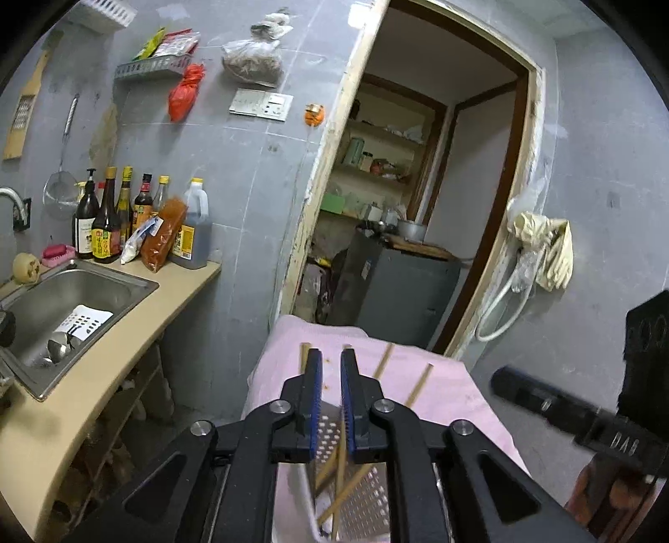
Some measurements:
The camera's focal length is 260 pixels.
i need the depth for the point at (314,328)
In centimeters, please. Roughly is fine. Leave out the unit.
55
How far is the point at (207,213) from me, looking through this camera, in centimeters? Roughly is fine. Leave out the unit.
62
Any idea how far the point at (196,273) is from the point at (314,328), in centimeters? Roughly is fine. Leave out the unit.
36
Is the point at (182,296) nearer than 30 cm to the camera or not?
no
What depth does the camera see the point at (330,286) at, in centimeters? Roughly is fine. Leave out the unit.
182
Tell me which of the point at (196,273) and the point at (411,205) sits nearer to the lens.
point at (196,273)
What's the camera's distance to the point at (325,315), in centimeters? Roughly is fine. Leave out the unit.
181
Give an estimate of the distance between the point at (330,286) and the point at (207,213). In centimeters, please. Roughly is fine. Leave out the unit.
126
